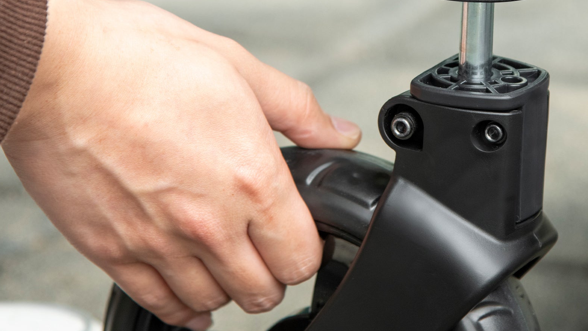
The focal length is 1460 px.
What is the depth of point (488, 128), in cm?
52.8
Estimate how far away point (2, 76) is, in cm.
49.8
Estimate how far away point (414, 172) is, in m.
0.547
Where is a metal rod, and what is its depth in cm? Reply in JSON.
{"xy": [476, 41], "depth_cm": 54.2}
